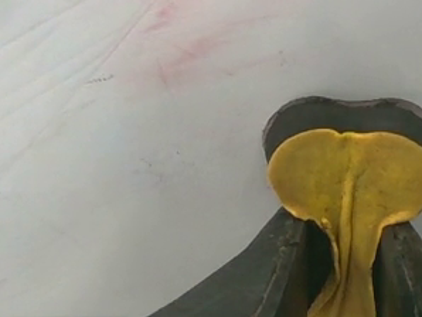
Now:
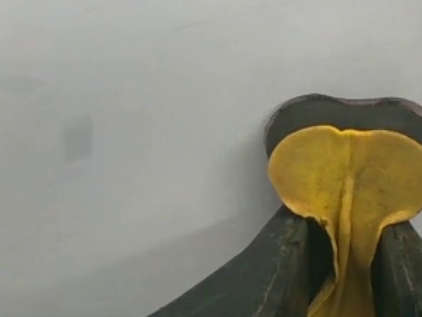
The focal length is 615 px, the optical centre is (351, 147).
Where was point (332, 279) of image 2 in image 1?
moved
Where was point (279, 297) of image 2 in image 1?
on the gripper
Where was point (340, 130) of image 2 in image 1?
moved
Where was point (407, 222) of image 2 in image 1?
on the gripper
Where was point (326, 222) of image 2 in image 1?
moved
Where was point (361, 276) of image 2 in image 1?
moved
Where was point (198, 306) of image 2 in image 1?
on the gripper
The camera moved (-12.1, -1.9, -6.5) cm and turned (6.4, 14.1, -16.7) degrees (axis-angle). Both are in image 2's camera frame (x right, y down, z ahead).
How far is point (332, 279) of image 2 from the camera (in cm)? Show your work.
Match in image 1: it moved, so can't triangulate
Estimated depth ≈ 12.9 cm
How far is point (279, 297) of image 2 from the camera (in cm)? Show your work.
Match in image 1: it moves with the camera, so can't triangulate
Estimated depth ≈ 8.9 cm
